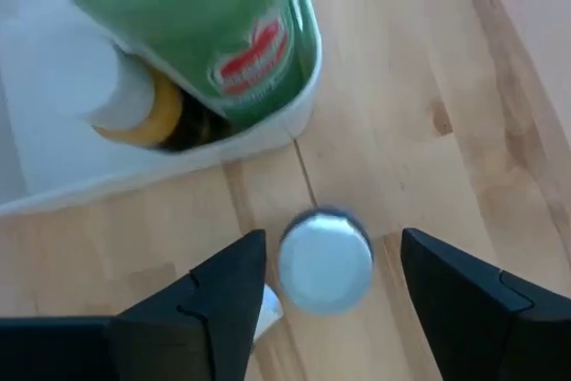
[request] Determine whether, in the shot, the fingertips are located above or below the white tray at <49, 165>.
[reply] The fingertips appear below the white tray at <49, 165> in the shot.
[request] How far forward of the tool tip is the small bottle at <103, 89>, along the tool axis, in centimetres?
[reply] 0.5 cm or so.
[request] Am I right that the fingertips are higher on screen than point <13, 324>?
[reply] Yes.
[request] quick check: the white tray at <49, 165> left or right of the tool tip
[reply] Left, that's it.
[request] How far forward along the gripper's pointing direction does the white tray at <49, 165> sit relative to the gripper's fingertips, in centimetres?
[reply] About 10.0 cm.
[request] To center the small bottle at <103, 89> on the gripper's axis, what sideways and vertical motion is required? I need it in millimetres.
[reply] It's 69 mm to the left and 48 mm up in the gripper's frame.
